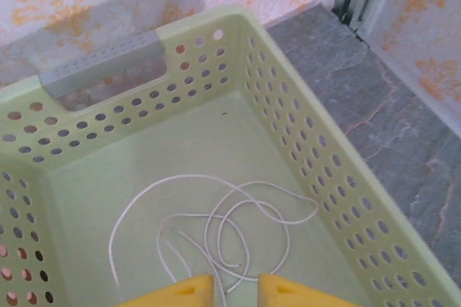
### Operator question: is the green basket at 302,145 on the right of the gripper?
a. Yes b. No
a. Yes

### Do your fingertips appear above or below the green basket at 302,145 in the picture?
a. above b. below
b. below

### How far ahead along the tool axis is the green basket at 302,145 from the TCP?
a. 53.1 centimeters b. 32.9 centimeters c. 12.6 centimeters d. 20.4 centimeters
c. 12.6 centimeters

